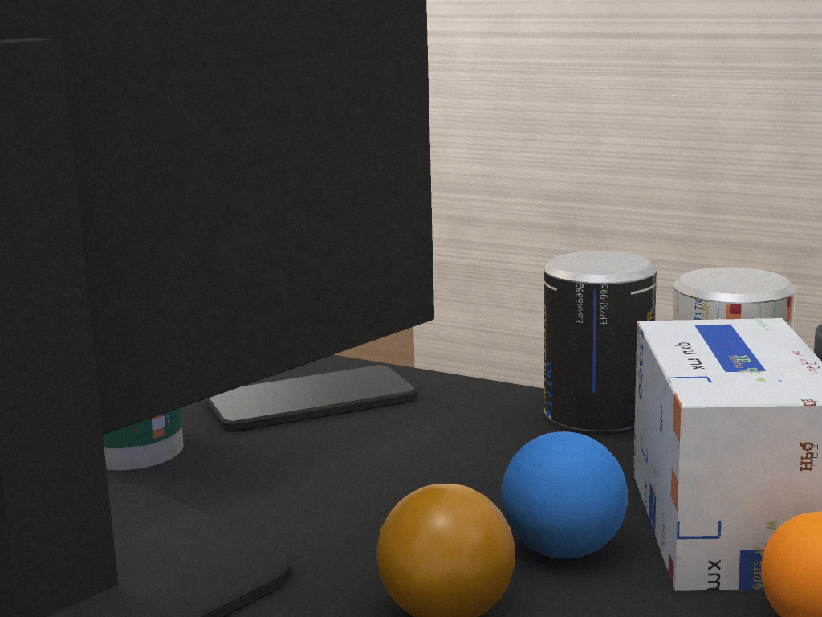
Seen from the camera, of the can at (594, 338) and the ball at (445, 552) the further one is the can.
The camera is separated from the box at (725, 443) by sixty centimetres.
Depth comparison of pixel (261, 397) and pixel (370, 256): the farther is pixel (261, 397).
